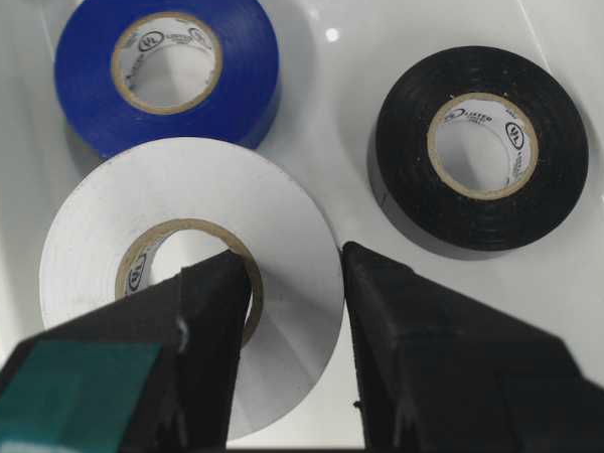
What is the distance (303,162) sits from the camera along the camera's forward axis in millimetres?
234

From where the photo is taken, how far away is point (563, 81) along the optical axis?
24.1 cm

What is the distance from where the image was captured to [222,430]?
131 mm

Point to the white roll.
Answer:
(191, 259)

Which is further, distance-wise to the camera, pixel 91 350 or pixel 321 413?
pixel 321 413

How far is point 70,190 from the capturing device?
9.06 inches

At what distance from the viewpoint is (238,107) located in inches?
8.62

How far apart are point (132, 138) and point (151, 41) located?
0.136 feet

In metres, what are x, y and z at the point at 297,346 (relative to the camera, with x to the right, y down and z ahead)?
(-0.001, 0.027, 0.145)

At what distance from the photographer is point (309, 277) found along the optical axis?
0.144 meters

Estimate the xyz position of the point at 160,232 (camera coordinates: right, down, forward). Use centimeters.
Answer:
(-3.2, 0.1, 14.6)

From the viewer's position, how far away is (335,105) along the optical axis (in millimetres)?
239

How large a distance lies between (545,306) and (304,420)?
3.56 inches

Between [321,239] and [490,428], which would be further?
[321,239]

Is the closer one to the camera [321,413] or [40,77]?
[321,413]

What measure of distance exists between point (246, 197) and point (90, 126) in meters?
0.097

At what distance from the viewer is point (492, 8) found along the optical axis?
0.814 ft

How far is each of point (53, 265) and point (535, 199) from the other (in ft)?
0.479
